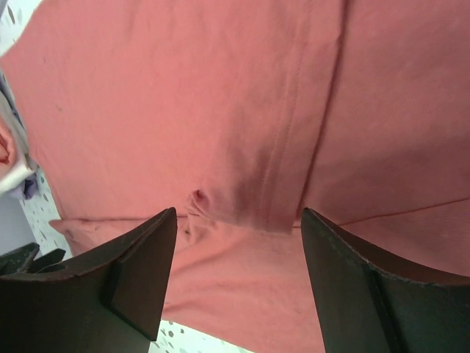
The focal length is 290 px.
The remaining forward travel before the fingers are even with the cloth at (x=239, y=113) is 2.6 in.
